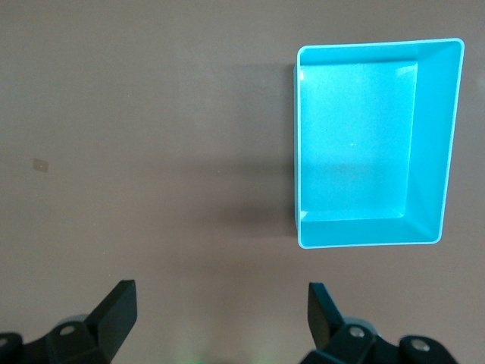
Q: Do you know how wide the blue box is?
A. 24.5 centimeters B. 83.8 centimeters C. 45.3 centimeters
A: A
